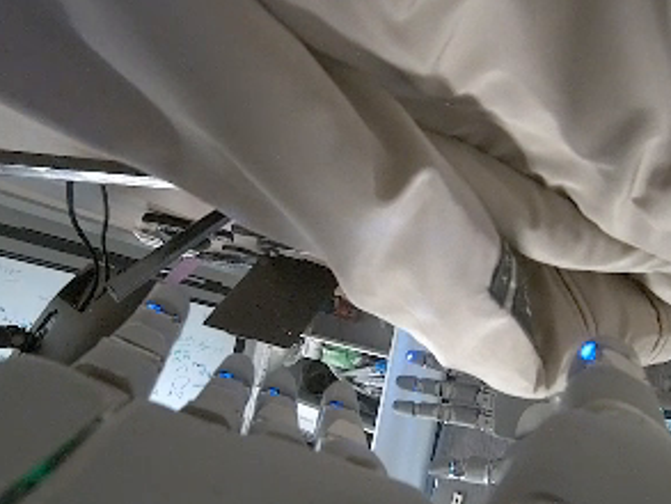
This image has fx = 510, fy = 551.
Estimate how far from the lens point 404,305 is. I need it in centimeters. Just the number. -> 16.2
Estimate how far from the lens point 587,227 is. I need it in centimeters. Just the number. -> 18.2
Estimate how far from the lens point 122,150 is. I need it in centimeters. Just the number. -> 12.3
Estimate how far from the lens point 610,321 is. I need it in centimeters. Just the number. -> 22.1
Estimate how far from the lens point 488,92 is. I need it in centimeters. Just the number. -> 14.2
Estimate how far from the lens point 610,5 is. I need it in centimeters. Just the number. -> 11.2
